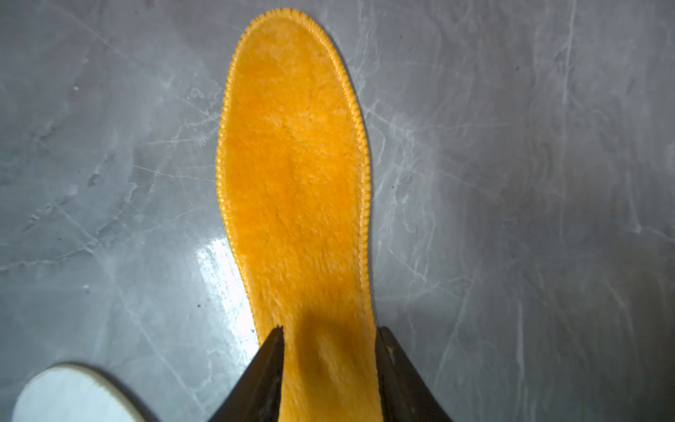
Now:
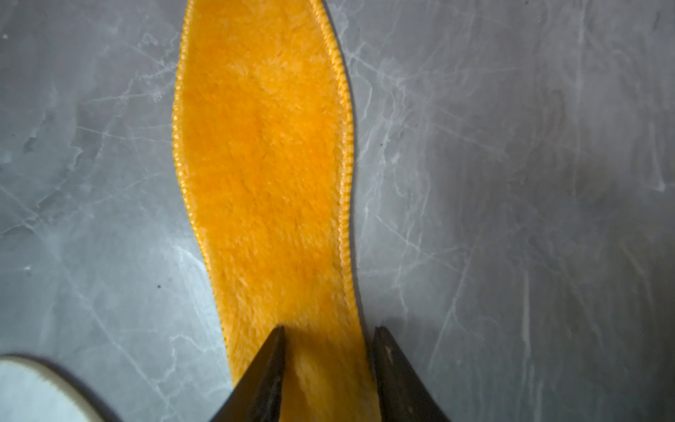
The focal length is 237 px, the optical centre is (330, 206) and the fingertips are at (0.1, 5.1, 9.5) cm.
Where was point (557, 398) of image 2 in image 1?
[549, 417]
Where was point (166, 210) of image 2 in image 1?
[207, 239]
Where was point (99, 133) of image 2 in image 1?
[152, 171]
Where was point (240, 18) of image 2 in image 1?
[274, 78]
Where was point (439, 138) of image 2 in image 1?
[443, 182]
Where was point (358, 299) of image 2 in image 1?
[375, 317]
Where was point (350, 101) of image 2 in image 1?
[367, 147]
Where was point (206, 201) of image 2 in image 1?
[246, 232]
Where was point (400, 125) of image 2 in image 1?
[409, 170]
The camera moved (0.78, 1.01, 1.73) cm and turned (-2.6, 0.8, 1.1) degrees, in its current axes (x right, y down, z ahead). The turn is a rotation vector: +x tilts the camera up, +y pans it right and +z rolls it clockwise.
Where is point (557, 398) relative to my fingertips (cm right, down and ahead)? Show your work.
In image 1: (549, 417)
Lens distortion: small
Corrected for the turn = (549, 417) rotated by (2.6, -0.8, -1.1) degrees = (539, 392)
Shift in x = 539 − 557 = -18 px
Pixels from centre = 539 − 330 = 209 px
Depth = (focal length × move right − pixels from centre × move ahead) / shift = (237 × 0.78 − 209 × 1.73) / (-18) = (184.86 − 361.57) / (-18) = -176.71 / (-18) = 9.8 cm
Right of the camera ≈ 9.5 cm
Down from the camera ≈ 7.4 cm
Offset = (right, down, depth) − fingertips = (9.5, 7.4, 9.8) − (0.1, 5.1, 9.5) = (9.4, 2.3, 0.3) cm
Is that point where the fingertips would close? no
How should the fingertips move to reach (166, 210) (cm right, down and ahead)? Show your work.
In image 1: (207, 239)
Lens distortion: small
Corrected for the turn = (207, 239) rotated by (2.6, -0.8, -1.1) degrees = (204, 231)
Shift in x = 204 − 166 = 38 px
Pixels from centre = 204 − 330 = -126 px
Depth = (focal length × move right − pixels from centre × move ahead) / shift = (237 × 0.78 − (-126) × 1.73) / 38 = (184.86 − (-217.98)) / 38 = 402.84 / 38 = 10.6 cm
Right of the camera = (x − centre x) × depth / focal length = (166 − 330) × 10.6 / 237 = -7.3 cm
Down from the camera = (y − centre y) × depth / focal length = (210 − 206) × 10.6 / 237 = 0.2 cm
Offset = (right, down, depth) − fingertips = (-7.3, 0.2, 10.6) − (0.1, 5.1, 9.5) = (-7.4, -4.9, 1.1) cm
Is that point where the fingertips would close? no
